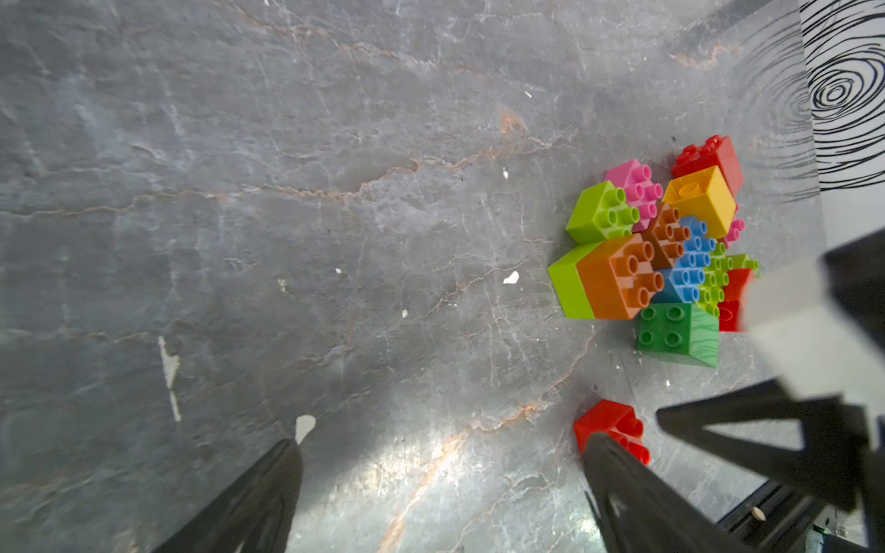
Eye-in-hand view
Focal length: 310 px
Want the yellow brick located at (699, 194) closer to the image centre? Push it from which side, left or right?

right

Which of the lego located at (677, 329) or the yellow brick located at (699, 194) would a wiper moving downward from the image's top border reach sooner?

the yellow brick

